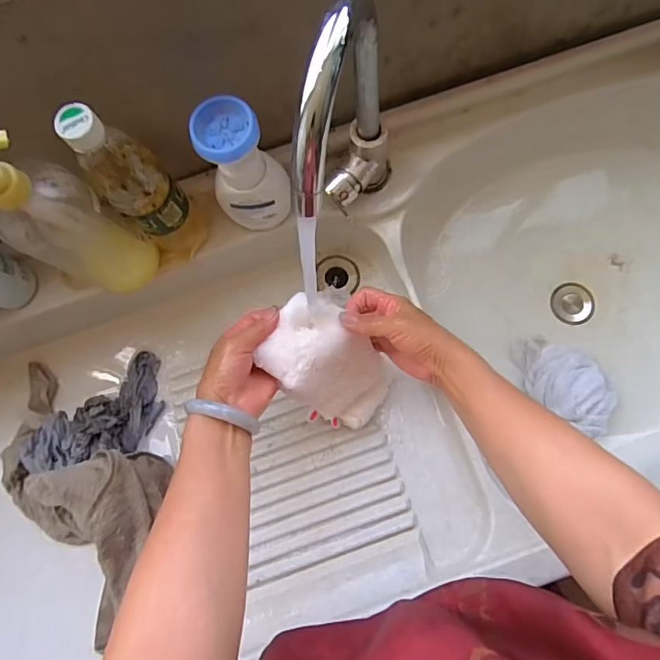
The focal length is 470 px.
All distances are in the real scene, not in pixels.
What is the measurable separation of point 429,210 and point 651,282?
373 mm

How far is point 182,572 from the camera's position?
34.4 cm

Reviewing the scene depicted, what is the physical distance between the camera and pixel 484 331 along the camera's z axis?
742mm

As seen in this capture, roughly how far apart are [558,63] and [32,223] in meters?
0.642

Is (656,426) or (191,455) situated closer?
(191,455)

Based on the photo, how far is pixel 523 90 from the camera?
614 millimetres

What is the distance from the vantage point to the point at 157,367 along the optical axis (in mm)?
692

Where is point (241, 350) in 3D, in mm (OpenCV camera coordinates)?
(-84, 20, 453)

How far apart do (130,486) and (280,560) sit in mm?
197

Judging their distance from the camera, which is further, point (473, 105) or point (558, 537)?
point (473, 105)

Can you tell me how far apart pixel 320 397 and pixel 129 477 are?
24.7 centimetres

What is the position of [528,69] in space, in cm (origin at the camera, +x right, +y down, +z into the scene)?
(25.6, -33.5, 59.6)

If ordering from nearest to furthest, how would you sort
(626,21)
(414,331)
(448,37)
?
1. (414,331)
2. (448,37)
3. (626,21)

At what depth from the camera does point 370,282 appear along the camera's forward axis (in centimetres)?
68.7

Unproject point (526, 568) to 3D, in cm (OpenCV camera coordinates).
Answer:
(21.1, 25.6, 50.5)

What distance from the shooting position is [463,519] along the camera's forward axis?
0.567m

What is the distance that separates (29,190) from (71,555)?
50.7 centimetres

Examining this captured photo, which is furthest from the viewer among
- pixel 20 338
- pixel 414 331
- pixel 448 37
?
pixel 20 338

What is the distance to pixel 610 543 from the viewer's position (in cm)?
31.7

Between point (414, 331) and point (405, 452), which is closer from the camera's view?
point (414, 331)

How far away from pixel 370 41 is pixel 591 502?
1.276ft

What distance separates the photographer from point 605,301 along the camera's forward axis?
0.735 metres

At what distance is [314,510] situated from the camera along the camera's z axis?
591mm
